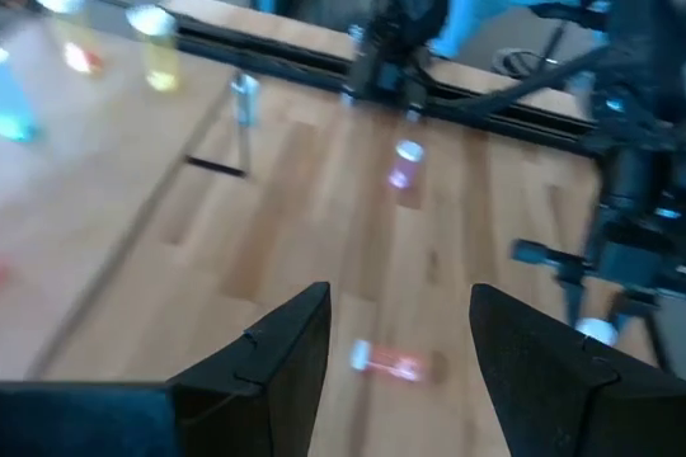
How far are the gripper fingertips from the white cap at column 155, row 26? Roughly is fine. Answer in a sentence.
Measured at the fingertips, my distance to the white cap at column 155, row 26 is 32 cm.
